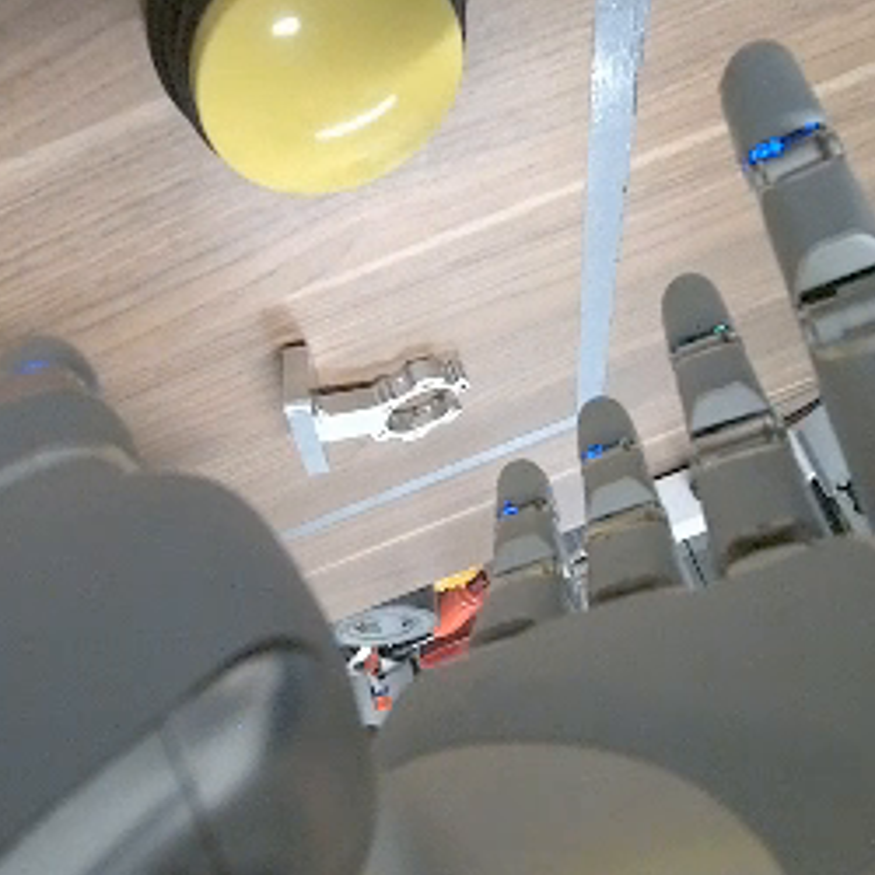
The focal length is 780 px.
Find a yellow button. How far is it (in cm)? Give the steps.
Location: (330, 26)
Edge pixels: (194, 63), (460, 63)
Size in pixels = 460 - 194 = 266 px
Actual size ≈ 6.9 cm
Depth = focal length × actual size / size in pixels = 780 × 6.9 / 266 = 20.2 cm
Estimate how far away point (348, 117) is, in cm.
20.5
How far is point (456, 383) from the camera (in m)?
0.41
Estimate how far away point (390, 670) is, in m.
1.24
